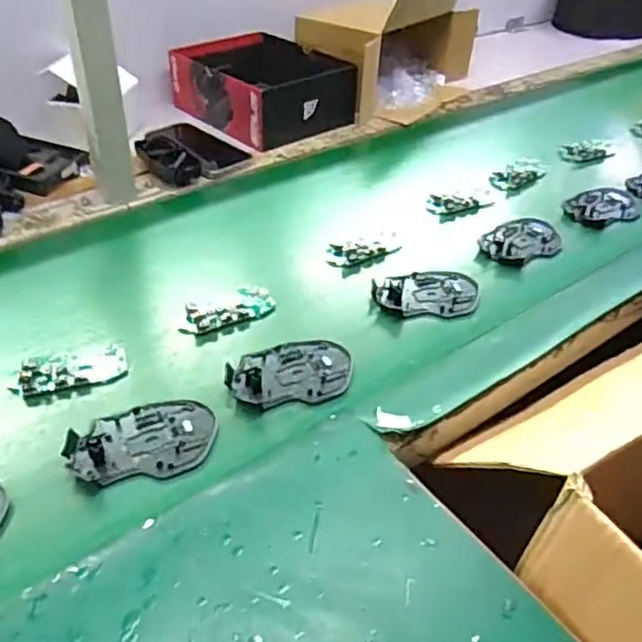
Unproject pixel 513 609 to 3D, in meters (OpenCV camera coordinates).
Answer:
(0.125, 0.188, 0.420)

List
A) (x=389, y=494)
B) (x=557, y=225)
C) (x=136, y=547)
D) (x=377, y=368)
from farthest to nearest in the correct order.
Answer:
(x=557, y=225)
(x=377, y=368)
(x=389, y=494)
(x=136, y=547)

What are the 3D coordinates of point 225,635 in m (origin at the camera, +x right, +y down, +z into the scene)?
(-0.059, 0.195, 0.395)

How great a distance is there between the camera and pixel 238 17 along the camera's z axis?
1.177 metres

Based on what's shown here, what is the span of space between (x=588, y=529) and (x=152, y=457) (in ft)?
1.028

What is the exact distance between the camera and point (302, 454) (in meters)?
0.502

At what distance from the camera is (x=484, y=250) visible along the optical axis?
749 mm

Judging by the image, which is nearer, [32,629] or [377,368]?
[32,629]

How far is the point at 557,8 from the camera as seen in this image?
1.529 m

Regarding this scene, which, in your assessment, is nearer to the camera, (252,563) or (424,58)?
(252,563)

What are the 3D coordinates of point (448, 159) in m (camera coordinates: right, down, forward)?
(0.186, -0.236, 0.937)

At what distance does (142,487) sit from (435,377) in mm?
271

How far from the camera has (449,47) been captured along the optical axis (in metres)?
1.160

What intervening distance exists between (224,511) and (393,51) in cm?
90.4

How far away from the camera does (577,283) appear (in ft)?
2.327

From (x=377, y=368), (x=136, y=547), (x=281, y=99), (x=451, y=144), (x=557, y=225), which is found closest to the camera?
(x=136, y=547)

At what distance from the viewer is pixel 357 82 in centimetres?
97.1

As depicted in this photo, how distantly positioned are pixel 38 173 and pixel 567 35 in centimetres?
131.8

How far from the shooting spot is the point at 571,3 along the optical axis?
1.518 meters

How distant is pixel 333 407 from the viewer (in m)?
0.543

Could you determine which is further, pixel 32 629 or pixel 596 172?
pixel 596 172

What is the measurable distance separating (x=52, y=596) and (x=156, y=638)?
0.074 meters

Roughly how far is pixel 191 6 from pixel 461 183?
598 millimetres
